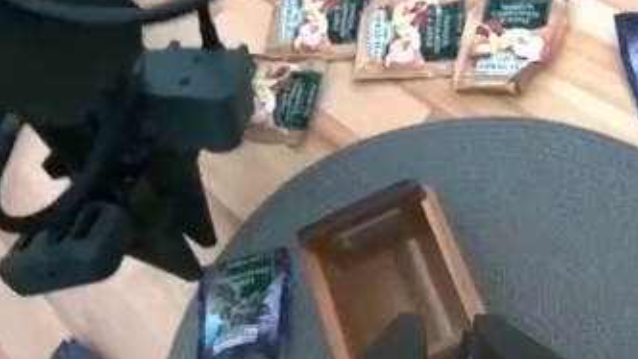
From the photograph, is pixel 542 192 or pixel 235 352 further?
pixel 235 352

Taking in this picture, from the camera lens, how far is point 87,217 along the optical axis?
11.54 inches

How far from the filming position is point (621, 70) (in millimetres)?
362

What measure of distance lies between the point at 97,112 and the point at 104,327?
191 mm

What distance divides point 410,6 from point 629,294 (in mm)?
240

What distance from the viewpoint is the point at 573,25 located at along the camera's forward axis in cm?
38.6

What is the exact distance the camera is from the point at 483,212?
359mm

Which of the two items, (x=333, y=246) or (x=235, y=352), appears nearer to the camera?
(x=333, y=246)

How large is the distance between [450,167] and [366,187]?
0.055 meters

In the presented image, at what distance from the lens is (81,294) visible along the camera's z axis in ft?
1.495

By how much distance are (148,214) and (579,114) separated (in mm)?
250

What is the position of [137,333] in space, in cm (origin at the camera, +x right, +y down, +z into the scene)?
(-12.0, 10.3, 42.4)

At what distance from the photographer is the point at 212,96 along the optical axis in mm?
305

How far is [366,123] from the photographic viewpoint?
16.46 inches

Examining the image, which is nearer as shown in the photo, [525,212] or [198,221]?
[525,212]

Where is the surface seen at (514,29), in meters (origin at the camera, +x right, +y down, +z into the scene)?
(0.125, -0.095, 0.394)

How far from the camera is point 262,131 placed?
0.446 metres

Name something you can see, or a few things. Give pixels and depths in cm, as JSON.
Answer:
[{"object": "tray", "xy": [387, 277], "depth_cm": 35.7}]
